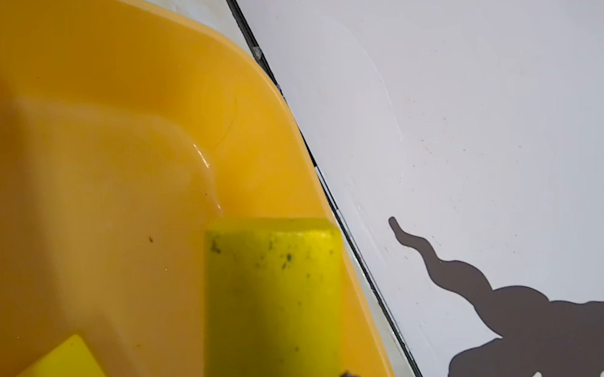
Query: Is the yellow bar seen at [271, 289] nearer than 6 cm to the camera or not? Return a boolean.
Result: False
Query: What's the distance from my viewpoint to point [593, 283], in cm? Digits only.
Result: 32.1
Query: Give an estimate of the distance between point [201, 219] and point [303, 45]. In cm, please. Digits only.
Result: 22.0
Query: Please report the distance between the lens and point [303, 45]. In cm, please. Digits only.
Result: 38.2
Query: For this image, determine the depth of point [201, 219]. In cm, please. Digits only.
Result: 22.4
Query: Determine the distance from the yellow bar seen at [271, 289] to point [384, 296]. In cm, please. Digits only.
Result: 31.6
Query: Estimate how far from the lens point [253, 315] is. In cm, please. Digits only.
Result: 8.6
